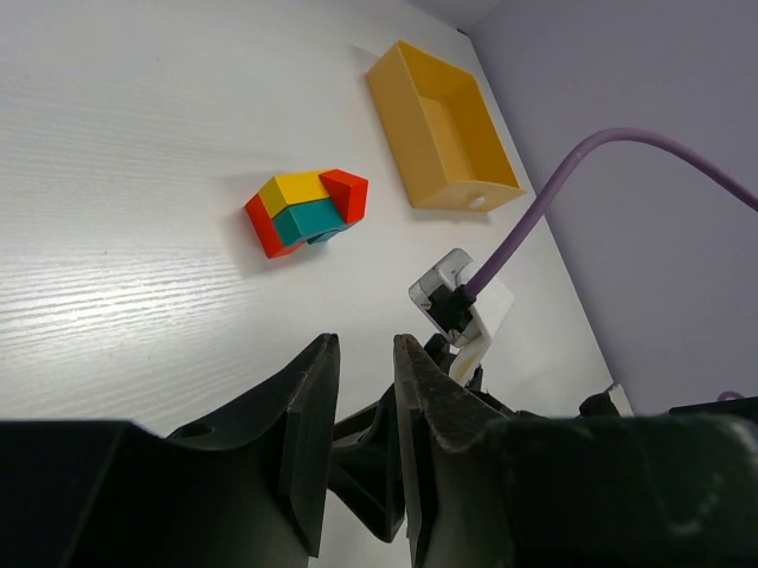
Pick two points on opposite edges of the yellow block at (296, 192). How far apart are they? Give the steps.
Physical span ≈ 2.4 cm
Edges: (290, 174), (300, 203)
Span in the image = √((300 - 290)² + (203 - 174)²) = 31 px
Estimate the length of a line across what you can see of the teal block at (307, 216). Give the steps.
Physical span ≈ 2.8 cm
Edges: (304, 204), (314, 237)
Span in the image = √((314 - 304)² + (237 - 204)²) = 34 px
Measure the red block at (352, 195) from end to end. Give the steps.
Physical span ≈ 4.5 cm
Edges: (338, 169), (364, 216)
Span in the image = √((364 - 338)² + (216 - 169)²) = 54 px
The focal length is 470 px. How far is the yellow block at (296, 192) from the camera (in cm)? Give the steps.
Distance from the camera = focal length × physical span / span in the image = 470 × 2.4 / 31 = 36.4 cm
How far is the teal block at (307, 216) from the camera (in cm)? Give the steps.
Distance from the camera = focal length × physical span / span in the image = 470 × 2.8 / 34 = 38.7 cm
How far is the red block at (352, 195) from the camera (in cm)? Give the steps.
Distance from the camera = focal length × physical span / span in the image = 470 × 4.5 / 54 = 39.2 cm
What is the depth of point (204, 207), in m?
0.343
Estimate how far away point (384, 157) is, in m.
0.560
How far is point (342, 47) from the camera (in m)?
0.586
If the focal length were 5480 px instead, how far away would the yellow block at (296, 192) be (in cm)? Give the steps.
Distance from the camera = focal length × physical span / span in the image = 5480 × 2.4 / 31 = 424.3 cm
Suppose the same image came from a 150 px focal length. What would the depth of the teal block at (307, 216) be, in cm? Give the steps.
Distance from the camera = focal length × physical span / span in the image = 150 × 2.8 / 34 = 12.4 cm
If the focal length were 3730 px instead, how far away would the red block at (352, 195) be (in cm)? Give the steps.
Distance from the camera = focal length × physical span / span in the image = 3730 × 4.5 / 54 = 310.8 cm
